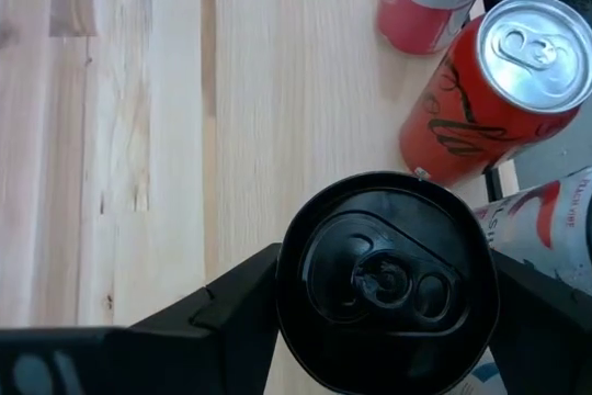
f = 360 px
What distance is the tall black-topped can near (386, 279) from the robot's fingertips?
About 0.022 m from the tall black-topped can near (386, 279).

